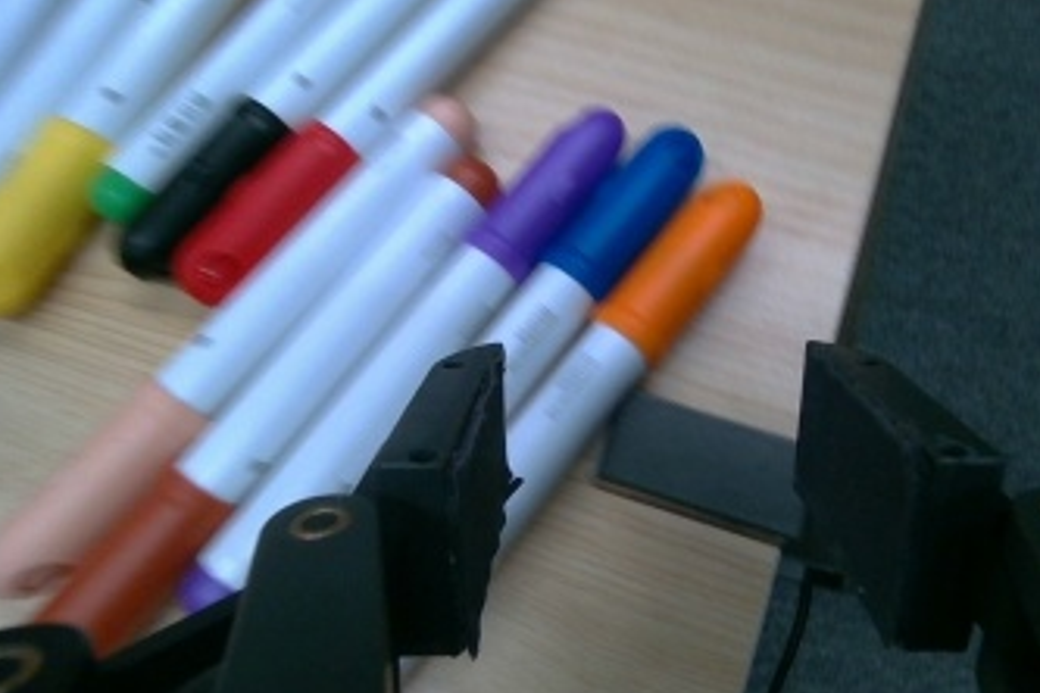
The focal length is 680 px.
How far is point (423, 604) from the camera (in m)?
0.072
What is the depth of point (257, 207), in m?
0.150
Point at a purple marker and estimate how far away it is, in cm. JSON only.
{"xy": [323, 463], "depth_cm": 13.4}
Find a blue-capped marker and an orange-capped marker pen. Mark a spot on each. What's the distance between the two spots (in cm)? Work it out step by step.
Blue-capped marker: pixel (588, 257), depth ≈ 14.7 cm
Orange-capped marker pen: pixel (673, 279), depth ≈ 14.8 cm
Gap in the image plane ≈ 1.9 cm
Depth gap = 14.8 - 14.7 = 0.1 cm
Distance = √(gap in the image plane² + depth gap²) = √(1.9² + 0.1²) = 1.9 cm
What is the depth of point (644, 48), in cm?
18.0
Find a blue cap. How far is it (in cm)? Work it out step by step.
Location: (635, 201)
Edge pixels: (602, 183), (657, 230)
Size in the image = √((657 - 602)² + (230 - 183)²) = 72 px
Physical size ≈ 1.6 cm
Depth = focal length × physical size / size in the image = 680 × 1.6 / 72 = 15.1 cm
